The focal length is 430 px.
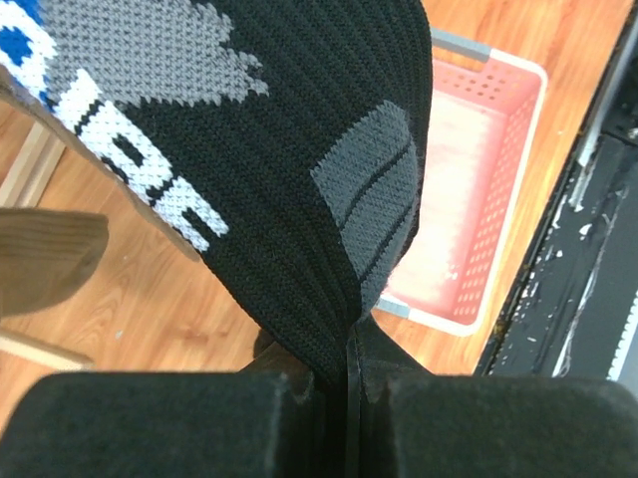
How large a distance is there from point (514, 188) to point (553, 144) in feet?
0.503

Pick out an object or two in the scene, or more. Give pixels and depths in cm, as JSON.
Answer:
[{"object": "black-and-blue sock", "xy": [292, 149], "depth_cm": 7.8}]

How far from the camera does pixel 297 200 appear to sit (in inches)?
3.14

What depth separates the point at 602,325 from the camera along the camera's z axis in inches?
17.98

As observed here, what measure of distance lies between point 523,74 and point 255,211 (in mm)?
465

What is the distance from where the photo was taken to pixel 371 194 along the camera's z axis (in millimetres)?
93

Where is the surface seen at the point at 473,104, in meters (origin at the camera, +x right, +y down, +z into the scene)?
(0.189, -0.166, 0.519)

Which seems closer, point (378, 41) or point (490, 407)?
point (490, 407)

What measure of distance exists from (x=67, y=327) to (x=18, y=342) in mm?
44

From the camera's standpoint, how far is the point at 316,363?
0.081 meters

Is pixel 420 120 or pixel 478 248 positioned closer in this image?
pixel 420 120

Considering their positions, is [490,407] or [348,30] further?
[348,30]

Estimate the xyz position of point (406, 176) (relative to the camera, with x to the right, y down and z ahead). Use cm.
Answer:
(2.1, -1.5, 10.2)

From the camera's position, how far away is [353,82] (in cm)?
8.5

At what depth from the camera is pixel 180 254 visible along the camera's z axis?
1.598 ft

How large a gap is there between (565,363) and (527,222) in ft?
0.530

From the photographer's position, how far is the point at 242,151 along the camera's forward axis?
7.4 centimetres

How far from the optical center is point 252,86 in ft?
0.244
